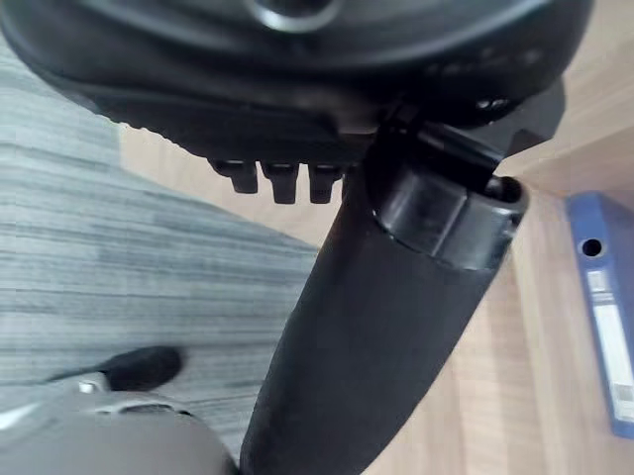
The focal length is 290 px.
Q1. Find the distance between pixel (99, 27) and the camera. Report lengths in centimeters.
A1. 3.5 centimeters

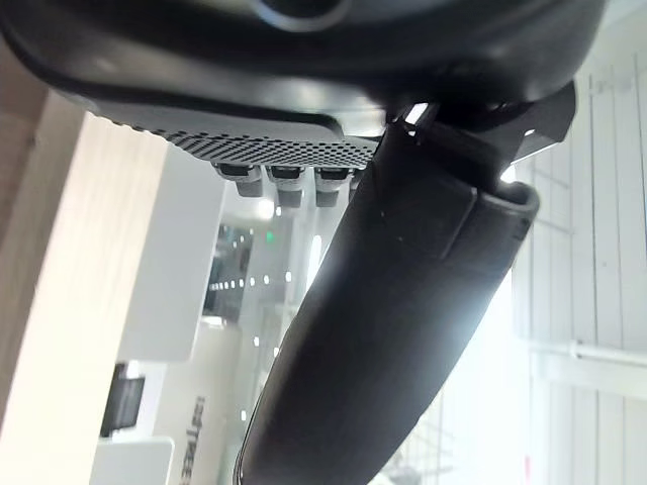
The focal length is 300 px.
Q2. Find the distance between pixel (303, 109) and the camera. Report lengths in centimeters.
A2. 5.2 centimeters

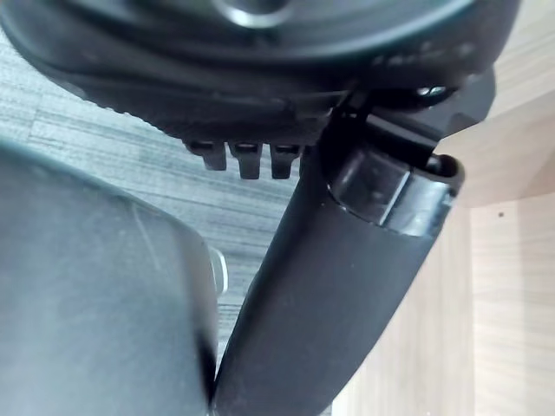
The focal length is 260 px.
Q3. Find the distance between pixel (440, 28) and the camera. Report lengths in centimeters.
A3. 3.7 centimeters

